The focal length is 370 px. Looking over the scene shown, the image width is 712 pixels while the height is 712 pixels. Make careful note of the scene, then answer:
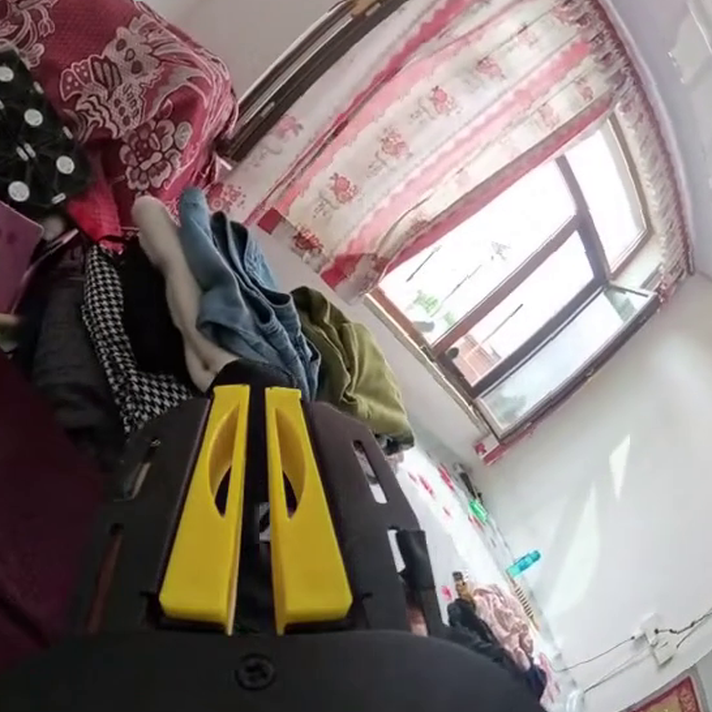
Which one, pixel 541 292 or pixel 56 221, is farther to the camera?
pixel 541 292

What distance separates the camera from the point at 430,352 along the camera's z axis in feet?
7.509

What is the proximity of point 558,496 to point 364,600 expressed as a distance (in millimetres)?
2657

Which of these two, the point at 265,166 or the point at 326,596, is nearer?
the point at 326,596

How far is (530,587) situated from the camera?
1.943 meters

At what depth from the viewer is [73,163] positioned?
41.2 centimetres

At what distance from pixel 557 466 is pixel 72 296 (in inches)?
107.09

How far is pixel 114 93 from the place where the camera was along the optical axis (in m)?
0.438

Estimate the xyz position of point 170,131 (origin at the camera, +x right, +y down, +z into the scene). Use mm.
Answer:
(-311, -423, 542)

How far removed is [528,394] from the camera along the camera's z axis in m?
2.456

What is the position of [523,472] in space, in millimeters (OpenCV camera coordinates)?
(1216, 778, 2427)

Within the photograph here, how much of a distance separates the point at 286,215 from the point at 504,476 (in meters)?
2.224

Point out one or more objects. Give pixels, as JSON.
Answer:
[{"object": "curtained window", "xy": [534, 271]}]

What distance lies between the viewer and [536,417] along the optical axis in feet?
7.658

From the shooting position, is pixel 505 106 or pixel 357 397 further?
pixel 505 106

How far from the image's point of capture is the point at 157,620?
1.95 inches

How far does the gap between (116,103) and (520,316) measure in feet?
8.381

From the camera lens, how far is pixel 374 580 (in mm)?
64
